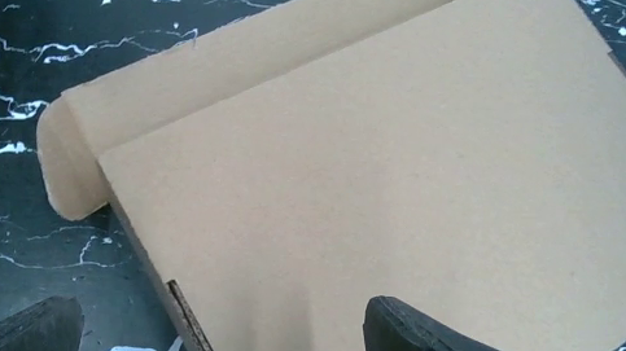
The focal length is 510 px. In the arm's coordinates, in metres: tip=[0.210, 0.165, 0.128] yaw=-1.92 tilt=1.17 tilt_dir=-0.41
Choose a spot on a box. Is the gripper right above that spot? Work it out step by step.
Box: pixel (421, 131)
Spot straight below the gripper: (203, 331)
Error right in the picture ≈ 0.098 m
Error up in the picture ≈ 0.093 m
Picture right, in the arm's axes = (cos(yaw), sin(yaw)) = (cos(-1.92), sin(-1.92)) = (-0.342, -0.940)
Picture up, in the arm's axes = (-sin(yaw), cos(yaw)) = (0.940, -0.342)
Move = error right * picture right + error up * picture up = 0.098 * (-0.342, -0.940) + 0.093 * (0.940, -0.342) = (0.054, -0.124) m
Target = tip + move = (0.210, 0.165) + (0.054, -0.124) = (0.264, 0.041) m
Distance to move = sqrt(0.054^2 + (-0.124)^2) = 0.135 m
Lined up (within 0.02 m)? 0.135 >= 0.02, so no
